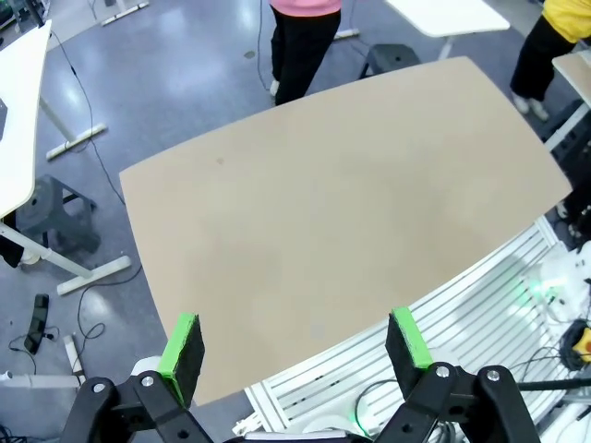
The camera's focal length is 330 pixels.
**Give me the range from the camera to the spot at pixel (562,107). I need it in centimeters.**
212.3 centimeters, roughly.

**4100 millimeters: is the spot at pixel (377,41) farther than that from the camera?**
no

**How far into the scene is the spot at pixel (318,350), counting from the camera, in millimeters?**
Roughly 635 millimeters from the viewpoint.

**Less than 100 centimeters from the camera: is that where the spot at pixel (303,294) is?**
yes

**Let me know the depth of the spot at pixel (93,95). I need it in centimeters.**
208.4 centimeters or so.

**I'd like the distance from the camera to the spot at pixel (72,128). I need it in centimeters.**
It's 196.8 centimeters away.

